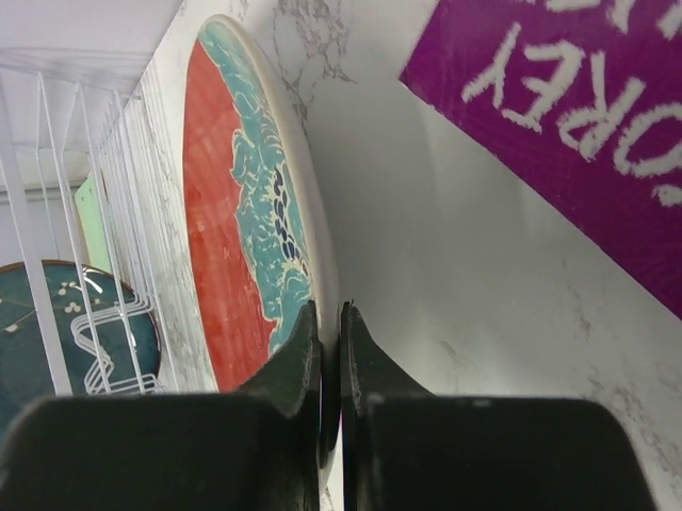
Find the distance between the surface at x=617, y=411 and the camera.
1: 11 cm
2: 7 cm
1
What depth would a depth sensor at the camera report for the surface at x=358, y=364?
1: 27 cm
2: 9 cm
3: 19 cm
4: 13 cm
2
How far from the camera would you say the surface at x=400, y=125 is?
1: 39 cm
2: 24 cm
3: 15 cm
3
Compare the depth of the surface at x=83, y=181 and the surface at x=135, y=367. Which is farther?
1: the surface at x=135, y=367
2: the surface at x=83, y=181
2
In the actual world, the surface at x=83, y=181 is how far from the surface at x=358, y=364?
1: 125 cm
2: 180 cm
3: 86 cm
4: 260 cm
3
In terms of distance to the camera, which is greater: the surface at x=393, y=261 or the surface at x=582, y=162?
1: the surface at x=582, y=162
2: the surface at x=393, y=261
2
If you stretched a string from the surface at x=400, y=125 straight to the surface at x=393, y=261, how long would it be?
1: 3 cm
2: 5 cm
2
